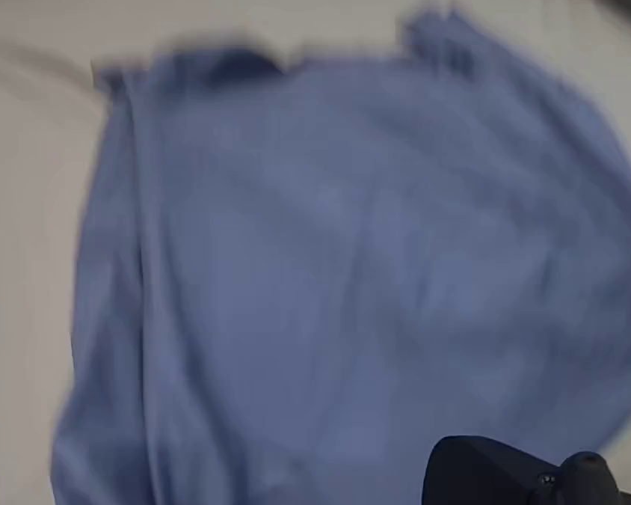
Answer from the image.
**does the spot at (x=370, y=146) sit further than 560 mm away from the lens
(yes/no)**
No

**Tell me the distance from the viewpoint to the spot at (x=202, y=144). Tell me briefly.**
Around 338 mm.

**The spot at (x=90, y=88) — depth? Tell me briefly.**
396 mm from the camera.

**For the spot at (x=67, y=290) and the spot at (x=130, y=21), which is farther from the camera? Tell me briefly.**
Probably the spot at (x=130, y=21).

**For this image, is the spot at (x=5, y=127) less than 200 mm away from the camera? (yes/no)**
No

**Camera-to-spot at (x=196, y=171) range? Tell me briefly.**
I'd say 319 mm.

